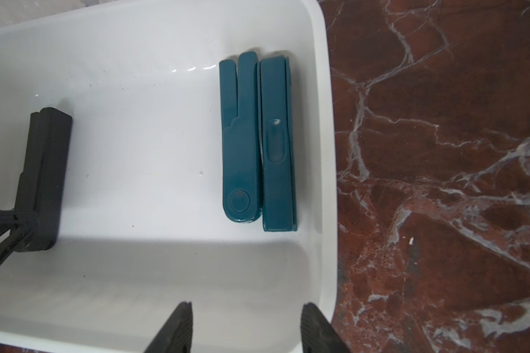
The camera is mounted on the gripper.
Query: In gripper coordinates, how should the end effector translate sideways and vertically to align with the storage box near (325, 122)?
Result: right 0.048 m, then up 0.055 m
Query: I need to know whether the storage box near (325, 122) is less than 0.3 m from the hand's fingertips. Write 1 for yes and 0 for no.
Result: 1
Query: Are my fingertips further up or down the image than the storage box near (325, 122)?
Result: down
